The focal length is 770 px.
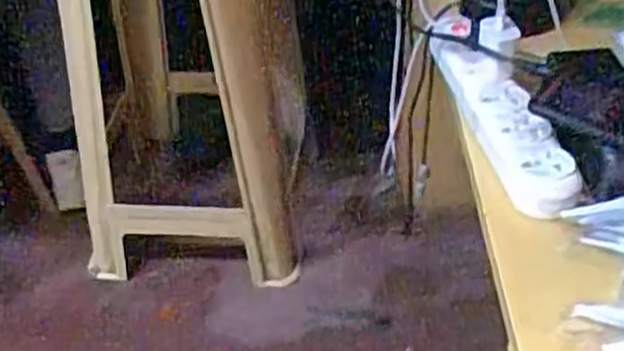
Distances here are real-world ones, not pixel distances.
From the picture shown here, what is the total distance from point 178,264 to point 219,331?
13.6cm

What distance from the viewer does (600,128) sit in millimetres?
625

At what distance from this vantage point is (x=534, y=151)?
0.624 meters

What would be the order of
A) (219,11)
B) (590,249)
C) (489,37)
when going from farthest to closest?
(219,11), (489,37), (590,249)

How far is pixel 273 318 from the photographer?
125.7 centimetres

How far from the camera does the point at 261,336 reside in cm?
125.3

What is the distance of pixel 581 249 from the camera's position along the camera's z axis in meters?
0.580

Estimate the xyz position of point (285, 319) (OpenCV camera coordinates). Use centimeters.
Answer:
(-4.4, 23.7, 125.4)

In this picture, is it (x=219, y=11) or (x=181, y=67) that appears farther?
(x=181, y=67)

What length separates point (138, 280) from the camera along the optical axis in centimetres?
131.6

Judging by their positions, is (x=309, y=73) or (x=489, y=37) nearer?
(x=489, y=37)

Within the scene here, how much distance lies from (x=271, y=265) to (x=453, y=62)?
0.663 metres

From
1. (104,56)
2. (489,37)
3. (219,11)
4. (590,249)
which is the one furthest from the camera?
(104,56)

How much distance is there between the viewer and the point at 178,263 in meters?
1.303

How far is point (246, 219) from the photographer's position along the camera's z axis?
1.221 metres

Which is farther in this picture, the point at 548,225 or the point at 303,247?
the point at 303,247

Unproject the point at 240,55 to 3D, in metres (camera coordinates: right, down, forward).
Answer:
(-0.110, -0.184, 1.198)

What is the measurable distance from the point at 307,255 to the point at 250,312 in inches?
5.39

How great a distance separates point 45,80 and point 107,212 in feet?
0.803

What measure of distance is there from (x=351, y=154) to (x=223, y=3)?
33.5 cm

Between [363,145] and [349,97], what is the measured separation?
8.0 cm

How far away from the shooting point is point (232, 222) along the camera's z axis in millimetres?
1222

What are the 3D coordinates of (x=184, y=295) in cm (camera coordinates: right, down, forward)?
(-22.0, 20.7, 130.4)
